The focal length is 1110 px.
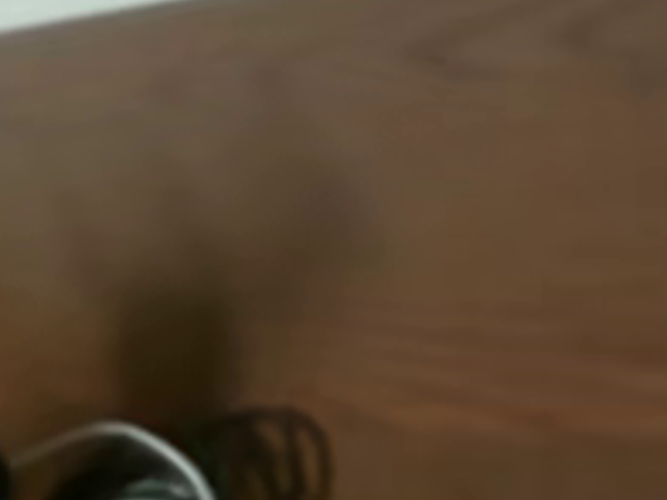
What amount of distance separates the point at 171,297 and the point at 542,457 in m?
0.234

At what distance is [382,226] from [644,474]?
195mm

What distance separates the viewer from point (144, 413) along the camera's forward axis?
1.696 feet

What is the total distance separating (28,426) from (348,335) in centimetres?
17.1

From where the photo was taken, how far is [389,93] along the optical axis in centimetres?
59.9

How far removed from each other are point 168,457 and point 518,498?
0.135 meters

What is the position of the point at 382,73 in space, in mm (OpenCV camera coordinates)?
(29, -99, 615)

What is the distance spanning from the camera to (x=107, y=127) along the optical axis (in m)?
0.717

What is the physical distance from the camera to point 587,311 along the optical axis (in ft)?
1.424

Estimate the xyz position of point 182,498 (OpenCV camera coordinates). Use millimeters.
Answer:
(-56, 94, 427)

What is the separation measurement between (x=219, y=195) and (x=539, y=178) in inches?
7.47

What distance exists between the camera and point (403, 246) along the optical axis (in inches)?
20.11

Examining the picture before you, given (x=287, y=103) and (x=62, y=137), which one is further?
(x=62, y=137)

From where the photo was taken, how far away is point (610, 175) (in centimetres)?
47.8

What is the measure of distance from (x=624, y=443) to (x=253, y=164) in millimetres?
294

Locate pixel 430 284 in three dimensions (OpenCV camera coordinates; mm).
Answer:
(44, 15, 487)

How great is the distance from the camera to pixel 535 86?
545 mm

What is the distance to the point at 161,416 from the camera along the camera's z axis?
0.510 metres

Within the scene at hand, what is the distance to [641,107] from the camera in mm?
498
